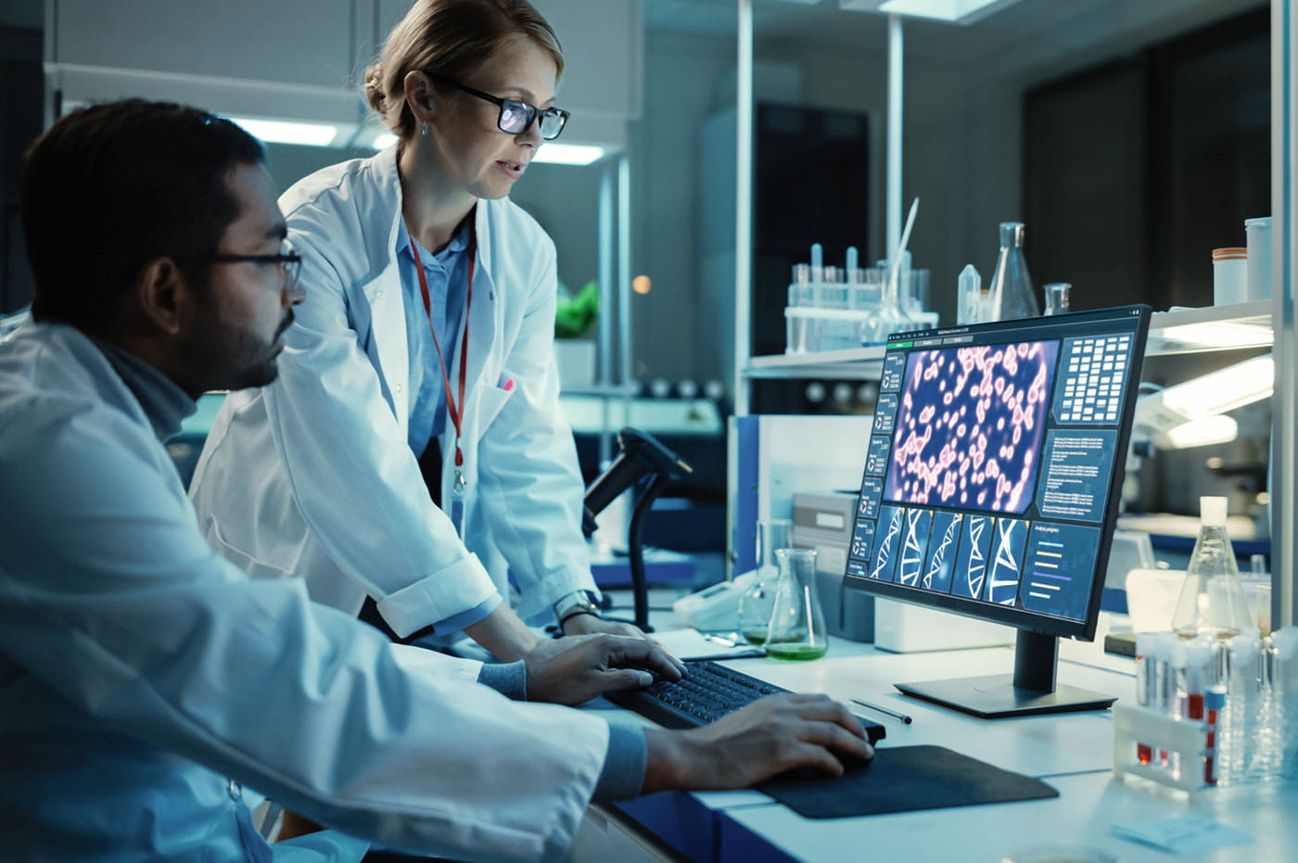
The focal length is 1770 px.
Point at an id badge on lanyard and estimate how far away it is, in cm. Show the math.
Location: (441, 361)
Edge pixels: (463, 538), (470, 216)
Size in the image = sqrt((470 - 463)^2 + (538 - 216)^2) = 322 px
Real size: about 43.1 cm
Depth = focal length * real size / size in the image = 1770 * 43.1 / 322 = 236.9 cm
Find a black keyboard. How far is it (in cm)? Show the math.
Location: (704, 698)
Edge pixels: (605, 696), (883, 727)
Size in the image = sqrt((883 - 605)^2 + (727 - 696)^2) = 280 px
Real size: about 29.0 cm
Depth = focal length * real size / size in the image = 1770 * 29.0 / 280 = 183.3 cm
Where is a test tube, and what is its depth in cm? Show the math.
Location: (1241, 707)
Edge pixels: (1236, 782), (1246, 629)
Size in the image = sqrt((1246 - 1236)^2 + (782 - 629)^2) = 153 px
Real size: about 14.1 cm
Depth = focal length * real size / size in the image = 1770 * 14.1 / 153 = 163.1 cm
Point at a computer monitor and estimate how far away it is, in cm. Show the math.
Location: (999, 489)
Edge pixels: (973, 711), (1027, 318)
Size in the image = sqrt((1027 - 973)^2 + (711 - 318)^2) = 397 px
Real size: about 42.9 cm
Depth = focal length * real size / size in the image = 1770 * 42.9 / 397 = 191.3 cm
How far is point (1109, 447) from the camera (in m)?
1.788
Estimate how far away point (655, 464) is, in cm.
258.9
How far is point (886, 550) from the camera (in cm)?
207.0
